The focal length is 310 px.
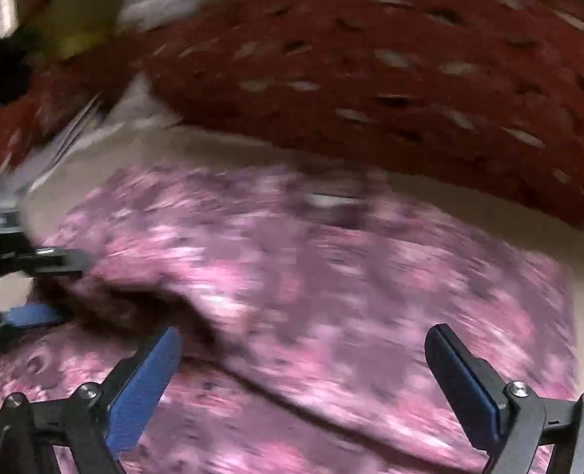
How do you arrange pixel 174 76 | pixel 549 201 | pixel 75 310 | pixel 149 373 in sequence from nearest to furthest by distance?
pixel 149 373 < pixel 75 310 < pixel 549 201 < pixel 174 76

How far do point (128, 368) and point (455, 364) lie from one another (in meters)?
0.10

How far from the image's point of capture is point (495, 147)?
0.30 meters

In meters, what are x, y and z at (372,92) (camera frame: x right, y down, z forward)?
(0.099, -0.179, 0.341)

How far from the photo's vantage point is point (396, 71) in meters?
0.31

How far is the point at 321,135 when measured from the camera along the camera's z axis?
1.359 ft

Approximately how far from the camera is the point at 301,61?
35.8 centimetres

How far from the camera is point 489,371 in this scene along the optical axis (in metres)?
0.07

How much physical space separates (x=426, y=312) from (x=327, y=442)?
102 millimetres

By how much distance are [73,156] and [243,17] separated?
371 mm

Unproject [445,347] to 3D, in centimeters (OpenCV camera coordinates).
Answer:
(5.0, 3.7, 8.7)

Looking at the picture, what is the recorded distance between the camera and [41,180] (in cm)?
38.4

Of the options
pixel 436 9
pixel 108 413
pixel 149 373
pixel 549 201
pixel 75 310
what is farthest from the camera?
pixel 549 201

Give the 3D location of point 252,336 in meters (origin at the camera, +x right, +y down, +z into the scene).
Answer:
(-0.023, 0.058, 0.170)

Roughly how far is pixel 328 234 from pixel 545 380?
19.3cm

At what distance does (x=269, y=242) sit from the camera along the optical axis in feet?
0.75

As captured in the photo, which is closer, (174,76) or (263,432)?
(263,432)

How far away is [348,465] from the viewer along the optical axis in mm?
117

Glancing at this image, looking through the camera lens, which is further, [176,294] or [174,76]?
[174,76]

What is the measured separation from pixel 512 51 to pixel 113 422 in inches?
16.09

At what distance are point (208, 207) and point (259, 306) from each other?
0.11m

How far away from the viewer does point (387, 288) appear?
0.20 m

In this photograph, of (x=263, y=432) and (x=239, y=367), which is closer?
(x=263, y=432)
